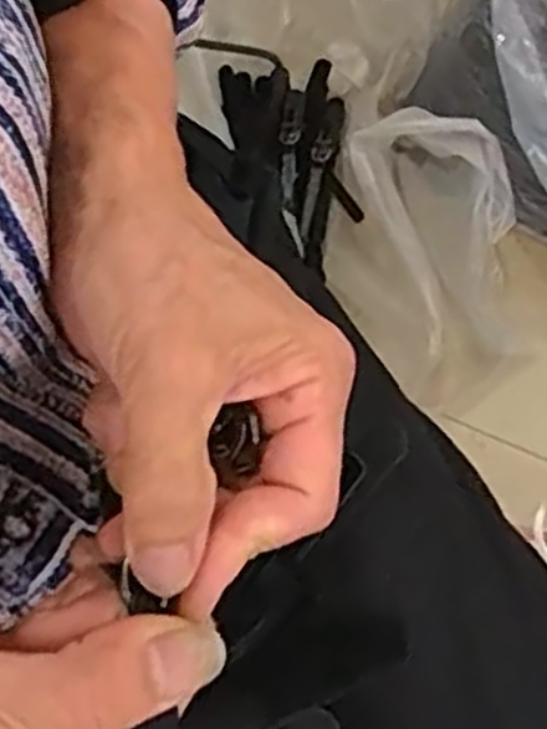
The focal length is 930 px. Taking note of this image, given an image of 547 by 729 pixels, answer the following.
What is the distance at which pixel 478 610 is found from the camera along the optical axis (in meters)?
0.36

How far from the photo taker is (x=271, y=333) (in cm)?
25.1

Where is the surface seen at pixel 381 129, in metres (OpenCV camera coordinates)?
(0.086, -0.188, 0.723)

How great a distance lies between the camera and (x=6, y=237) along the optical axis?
0.741 feet

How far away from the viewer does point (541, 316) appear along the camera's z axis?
83.5 cm

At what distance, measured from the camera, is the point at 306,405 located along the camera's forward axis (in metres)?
0.25

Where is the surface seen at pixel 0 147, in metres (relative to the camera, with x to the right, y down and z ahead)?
(-0.060, -0.048, 0.206)

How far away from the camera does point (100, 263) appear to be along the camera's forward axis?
24.5cm

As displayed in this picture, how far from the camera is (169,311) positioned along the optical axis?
0.761 ft

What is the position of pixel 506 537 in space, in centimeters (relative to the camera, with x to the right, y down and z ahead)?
(9.3, 6.7, 37.9)

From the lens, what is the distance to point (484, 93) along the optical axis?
72.8cm

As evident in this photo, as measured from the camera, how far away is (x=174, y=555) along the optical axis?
237 mm
